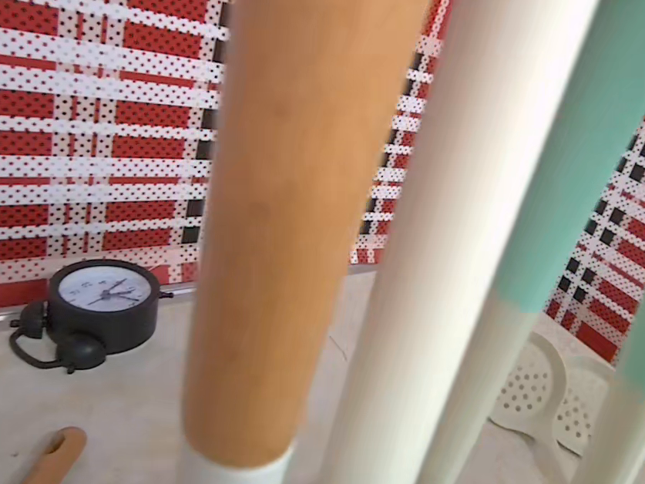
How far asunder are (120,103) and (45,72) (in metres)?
0.061

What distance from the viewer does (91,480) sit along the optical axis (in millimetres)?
402

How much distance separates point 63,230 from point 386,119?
57.0 cm

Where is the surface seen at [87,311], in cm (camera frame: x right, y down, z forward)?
(-18.9, 5.5, 48.8)

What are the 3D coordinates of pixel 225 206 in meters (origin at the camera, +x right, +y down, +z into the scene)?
(-0.010, -0.004, 0.064)

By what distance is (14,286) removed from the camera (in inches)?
22.61

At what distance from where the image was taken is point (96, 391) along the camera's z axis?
1.540ft

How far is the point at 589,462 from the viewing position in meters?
0.100

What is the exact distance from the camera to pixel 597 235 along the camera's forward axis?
745 millimetres

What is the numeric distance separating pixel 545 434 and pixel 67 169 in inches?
20.80

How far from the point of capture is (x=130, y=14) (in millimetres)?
493

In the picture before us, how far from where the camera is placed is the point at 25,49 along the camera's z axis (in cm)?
47.2

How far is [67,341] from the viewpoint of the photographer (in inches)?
19.10

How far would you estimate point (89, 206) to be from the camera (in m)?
0.570

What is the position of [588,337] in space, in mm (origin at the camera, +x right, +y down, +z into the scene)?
(428, 144, 768)

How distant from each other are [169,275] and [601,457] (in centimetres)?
60.9
